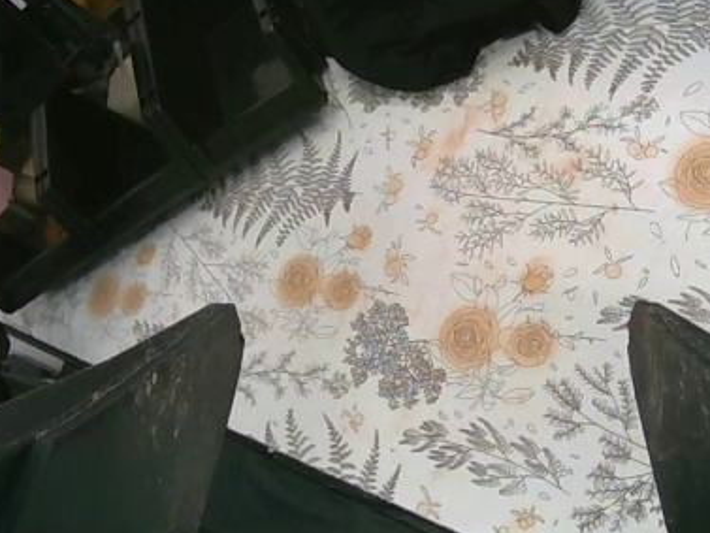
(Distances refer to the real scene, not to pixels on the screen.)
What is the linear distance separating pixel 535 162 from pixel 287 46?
20.0cm

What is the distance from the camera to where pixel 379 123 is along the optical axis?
0.548 metres

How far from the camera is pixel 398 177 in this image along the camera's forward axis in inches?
20.55

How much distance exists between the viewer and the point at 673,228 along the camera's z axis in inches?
15.74

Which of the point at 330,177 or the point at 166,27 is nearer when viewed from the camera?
the point at 330,177

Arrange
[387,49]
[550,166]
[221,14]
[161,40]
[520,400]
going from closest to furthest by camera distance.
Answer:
[520,400] < [550,166] < [387,49] < [161,40] < [221,14]

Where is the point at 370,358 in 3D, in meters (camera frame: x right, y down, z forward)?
(0.011, 0.060, 0.490)

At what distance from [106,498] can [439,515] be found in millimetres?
362

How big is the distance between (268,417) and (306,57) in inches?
10.28

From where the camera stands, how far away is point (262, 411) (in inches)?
20.83

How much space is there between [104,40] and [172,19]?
107 millimetres

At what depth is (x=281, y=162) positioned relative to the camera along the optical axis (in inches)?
23.36

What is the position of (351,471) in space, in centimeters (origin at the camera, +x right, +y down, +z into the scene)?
(-0.1, 12.8, 47.4)

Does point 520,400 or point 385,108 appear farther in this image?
point 385,108

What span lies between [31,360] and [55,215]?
147 mm

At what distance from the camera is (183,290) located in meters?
0.611

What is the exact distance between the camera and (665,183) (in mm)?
410

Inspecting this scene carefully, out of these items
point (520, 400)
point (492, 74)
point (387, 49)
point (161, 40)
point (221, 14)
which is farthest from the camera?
point (221, 14)

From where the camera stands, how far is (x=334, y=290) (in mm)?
525

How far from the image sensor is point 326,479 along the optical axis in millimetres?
482

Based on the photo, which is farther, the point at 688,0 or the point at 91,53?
the point at 91,53

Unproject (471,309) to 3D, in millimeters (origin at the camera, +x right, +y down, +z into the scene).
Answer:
(73, 27, 459)

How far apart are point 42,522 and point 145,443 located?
26 millimetres
